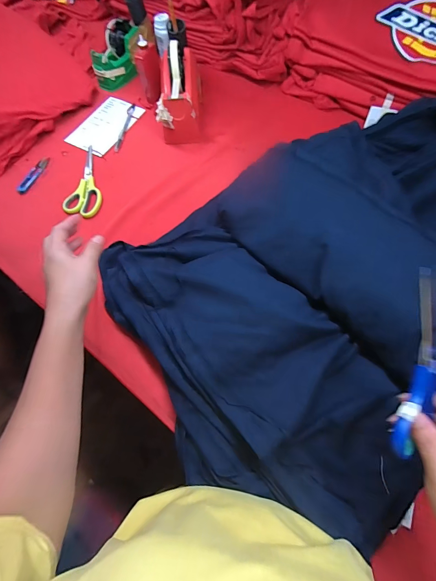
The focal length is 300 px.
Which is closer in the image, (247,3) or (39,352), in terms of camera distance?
(39,352)

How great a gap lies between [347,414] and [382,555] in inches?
6.53

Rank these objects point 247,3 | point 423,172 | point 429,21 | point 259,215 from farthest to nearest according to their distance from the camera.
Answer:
point 247,3, point 429,21, point 423,172, point 259,215

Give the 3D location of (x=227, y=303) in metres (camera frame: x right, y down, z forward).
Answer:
(0.013, 0.017, 0.405)

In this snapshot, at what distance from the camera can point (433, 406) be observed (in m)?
0.296

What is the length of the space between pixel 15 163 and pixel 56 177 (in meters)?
0.102

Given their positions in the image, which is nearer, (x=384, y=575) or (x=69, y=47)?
(x=384, y=575)

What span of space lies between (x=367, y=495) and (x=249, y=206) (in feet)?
1.299

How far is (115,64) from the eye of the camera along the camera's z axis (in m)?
0.707

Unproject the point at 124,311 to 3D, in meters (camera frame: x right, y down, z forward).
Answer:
(-0.141, 0.031, 0.453)

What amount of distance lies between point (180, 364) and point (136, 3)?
0.822m

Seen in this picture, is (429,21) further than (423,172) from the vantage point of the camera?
Yes

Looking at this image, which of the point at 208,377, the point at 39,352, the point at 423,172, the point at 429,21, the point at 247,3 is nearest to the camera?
the point at 39,352

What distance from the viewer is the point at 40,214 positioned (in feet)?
2.032

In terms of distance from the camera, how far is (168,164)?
0.619 m

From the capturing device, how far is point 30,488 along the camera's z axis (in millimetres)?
286

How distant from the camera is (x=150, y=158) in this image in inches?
24.70

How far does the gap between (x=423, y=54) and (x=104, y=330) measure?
0.748m

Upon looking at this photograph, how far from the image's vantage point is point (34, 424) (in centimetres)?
30.2

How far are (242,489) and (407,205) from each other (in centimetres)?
45.5

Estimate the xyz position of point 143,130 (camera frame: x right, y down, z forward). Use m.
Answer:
(-0.165, -0.355, 0.667)

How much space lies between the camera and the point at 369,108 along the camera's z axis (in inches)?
23.75

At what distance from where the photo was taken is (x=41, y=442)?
0.300m
